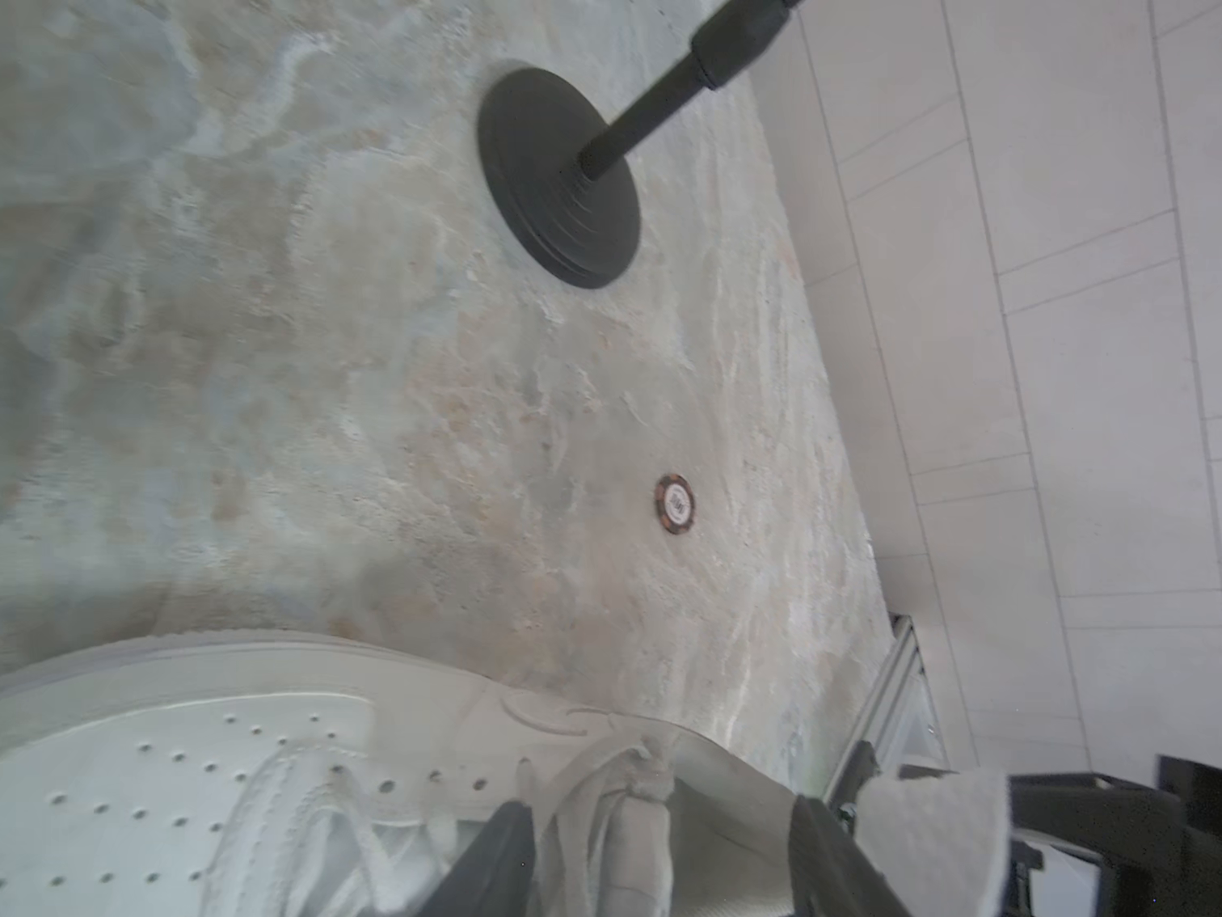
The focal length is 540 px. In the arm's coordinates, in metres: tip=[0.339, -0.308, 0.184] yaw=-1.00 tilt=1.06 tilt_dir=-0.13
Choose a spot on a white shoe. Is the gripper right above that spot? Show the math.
White shoe: pixel (200, 800)
Spot straight below the gripper: (390, 752)
Gap right in the picture ≈ -0.043 m
Gap up in the picture ≈ -0.008 m
Picture right, in the arm's axes = (cos(yaw), sin(yaw)) = (cos(-1.00), sin(-1.00)) = (0.540, -0.841)
Picture up, in the arm's axes = (-sin(yaw), cos(yaw)) = (0.841, 0.540)
Move = gap right × picture right + gap up × picture up = -0.043 × (0.540, -0.841) + (-0.008) × (0.841, 0.540) = (-0.030, 0.032) m
New position = tip + move = (0.339, -0.308) + (-0.030, 0.032) = (0.309, -0.276) m
Length of the move = √((-0.030)² + 0.032²) = 0.044 m
Lined up (within 0.02 m)? 0.044 ≥ 0.02, so no
